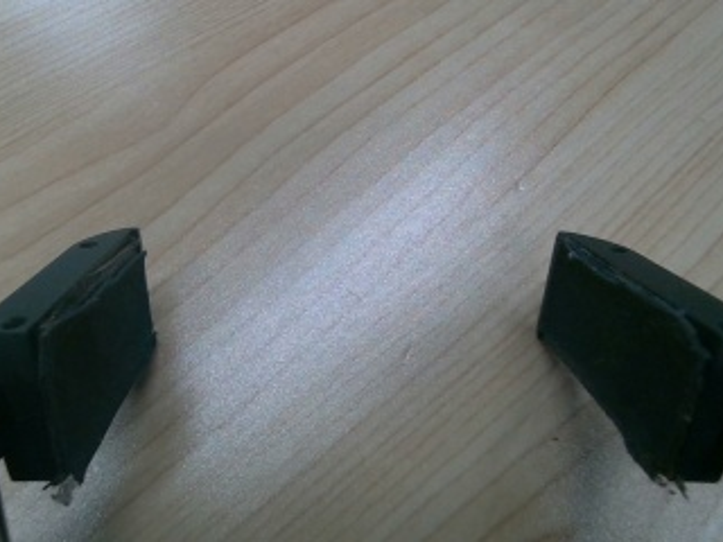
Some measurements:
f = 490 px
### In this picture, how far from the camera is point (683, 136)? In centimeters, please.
That's 13.6 centimeters.

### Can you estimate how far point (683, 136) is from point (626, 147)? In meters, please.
That's roughly 0.017 meters.

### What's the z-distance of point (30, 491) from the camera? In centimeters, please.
Approximately 8.4 centimeters.

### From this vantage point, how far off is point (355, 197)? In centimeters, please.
I'd say 11.8 centimeters.

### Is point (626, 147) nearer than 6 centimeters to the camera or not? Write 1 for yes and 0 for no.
0

